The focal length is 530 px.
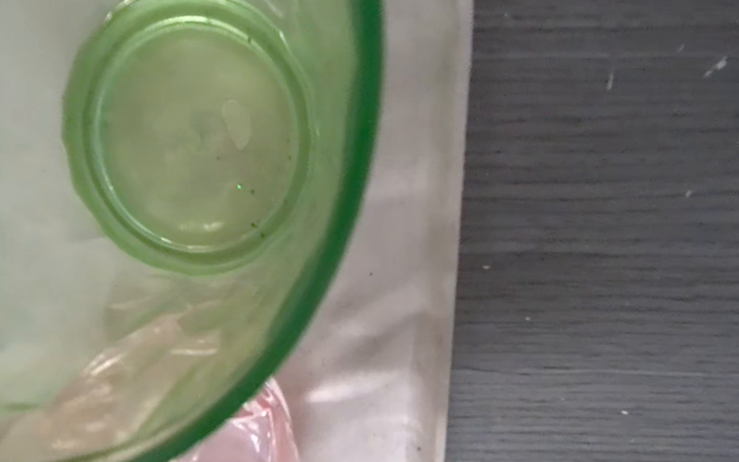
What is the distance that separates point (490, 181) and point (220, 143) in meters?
0.07

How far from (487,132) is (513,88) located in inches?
0.46

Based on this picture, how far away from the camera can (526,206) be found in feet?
0.47

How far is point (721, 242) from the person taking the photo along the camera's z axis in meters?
0.14

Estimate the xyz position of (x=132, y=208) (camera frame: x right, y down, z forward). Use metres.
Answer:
(-0.065, -0.005, 0.143)

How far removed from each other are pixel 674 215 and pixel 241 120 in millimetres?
115

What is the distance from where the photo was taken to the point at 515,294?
146mm

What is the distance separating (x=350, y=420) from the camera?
0.477 feet

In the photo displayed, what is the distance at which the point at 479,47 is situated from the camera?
0.463ft

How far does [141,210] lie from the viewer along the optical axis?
0.14 meters

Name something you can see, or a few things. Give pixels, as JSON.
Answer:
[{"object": "short green glass", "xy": [181, 120]}]

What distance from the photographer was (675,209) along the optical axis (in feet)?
0.47

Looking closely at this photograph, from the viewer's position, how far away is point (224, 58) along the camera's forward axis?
13.8 centimetres

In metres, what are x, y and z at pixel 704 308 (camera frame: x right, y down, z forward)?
(0.090, 0.020, 0.147)

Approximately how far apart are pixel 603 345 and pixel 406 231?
0.06m
